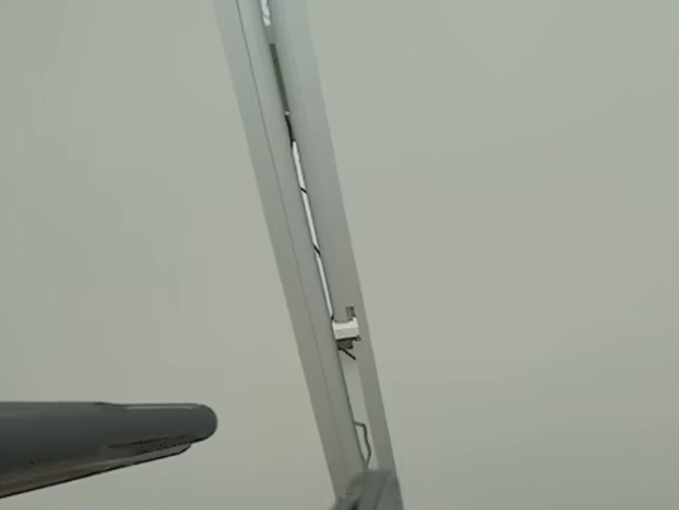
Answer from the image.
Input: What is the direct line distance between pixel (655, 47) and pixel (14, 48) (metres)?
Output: 0.548 metres
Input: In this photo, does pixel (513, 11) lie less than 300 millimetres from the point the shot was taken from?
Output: no
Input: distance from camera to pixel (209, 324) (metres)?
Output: 0.752 metres
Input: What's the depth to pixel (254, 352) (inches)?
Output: 29.5 inches
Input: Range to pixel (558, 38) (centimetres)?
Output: 68.8 centimetres
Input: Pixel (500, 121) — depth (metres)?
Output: 0.704 metres
